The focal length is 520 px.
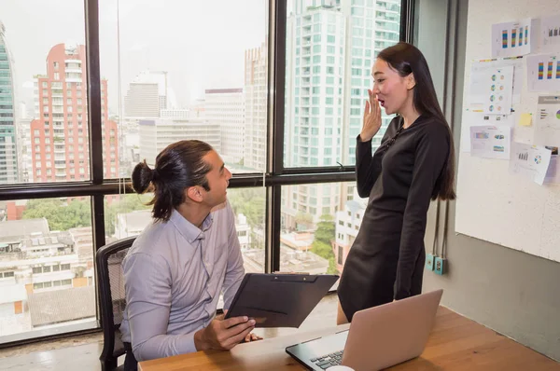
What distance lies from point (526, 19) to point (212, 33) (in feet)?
5.43

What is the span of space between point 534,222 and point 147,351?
2098 millimetres

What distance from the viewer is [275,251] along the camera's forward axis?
10.8ft

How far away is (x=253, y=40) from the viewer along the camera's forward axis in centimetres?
304

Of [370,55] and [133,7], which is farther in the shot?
[370,55]

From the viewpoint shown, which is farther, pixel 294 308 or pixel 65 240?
pixel 65 240

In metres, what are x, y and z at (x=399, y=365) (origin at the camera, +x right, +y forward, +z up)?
(0.29, 1.26, -0.44)

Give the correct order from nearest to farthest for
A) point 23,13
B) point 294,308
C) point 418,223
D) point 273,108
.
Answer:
point 294,308, point 418,223, point 23,13, point 273,108

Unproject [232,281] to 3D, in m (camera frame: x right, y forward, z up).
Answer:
(-0.16, 1.78, -0.33)

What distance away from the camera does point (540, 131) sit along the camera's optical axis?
2562 millimetres

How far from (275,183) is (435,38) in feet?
4.41

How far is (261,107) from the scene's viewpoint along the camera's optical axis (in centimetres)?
311

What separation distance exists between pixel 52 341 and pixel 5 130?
113 centimetres

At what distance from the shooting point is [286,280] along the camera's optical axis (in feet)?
3.90

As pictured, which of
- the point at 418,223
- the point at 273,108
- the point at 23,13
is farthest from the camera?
the point at 273,108

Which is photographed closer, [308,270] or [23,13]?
[23,13]

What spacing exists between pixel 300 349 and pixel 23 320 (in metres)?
2.04

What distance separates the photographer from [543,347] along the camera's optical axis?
8.64ft

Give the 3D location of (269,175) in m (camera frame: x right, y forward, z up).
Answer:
(-0.07, 3.21, 0.06)

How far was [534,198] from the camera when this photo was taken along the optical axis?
8.59ft

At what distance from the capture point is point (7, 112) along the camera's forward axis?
8.45 feet

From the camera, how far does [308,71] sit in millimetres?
3248

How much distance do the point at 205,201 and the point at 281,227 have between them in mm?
1761
